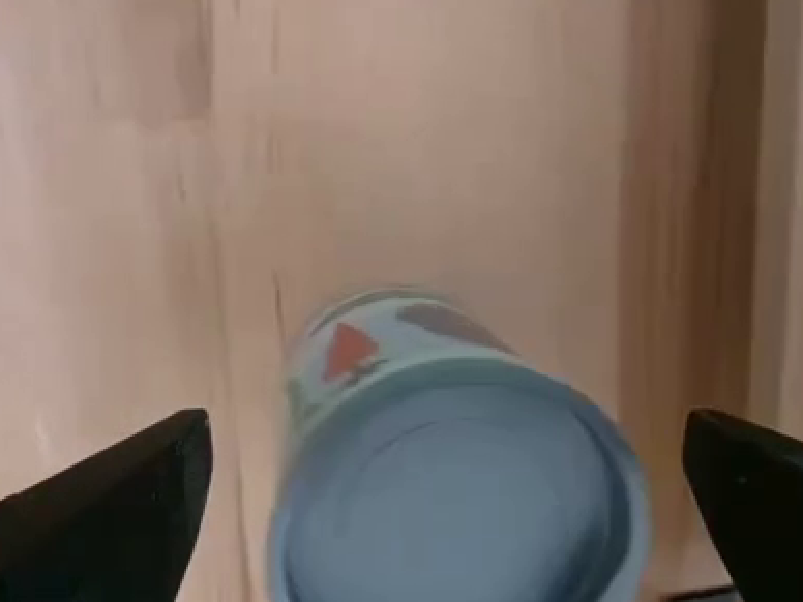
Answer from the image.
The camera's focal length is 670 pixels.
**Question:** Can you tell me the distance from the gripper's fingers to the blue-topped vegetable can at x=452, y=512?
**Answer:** I estimate 0.5 inches.

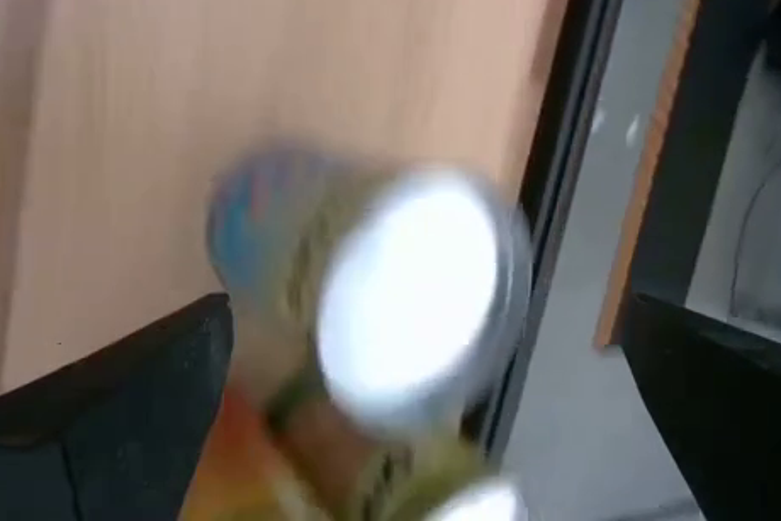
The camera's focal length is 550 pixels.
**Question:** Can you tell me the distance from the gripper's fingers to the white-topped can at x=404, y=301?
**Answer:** I estimate 0.9 inches.

